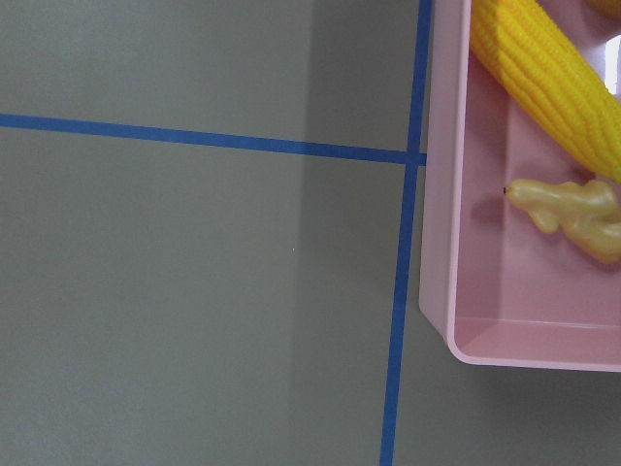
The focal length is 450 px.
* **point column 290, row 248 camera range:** 0.346 m
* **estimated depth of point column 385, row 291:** 0.347 m
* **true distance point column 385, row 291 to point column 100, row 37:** 0.293 m
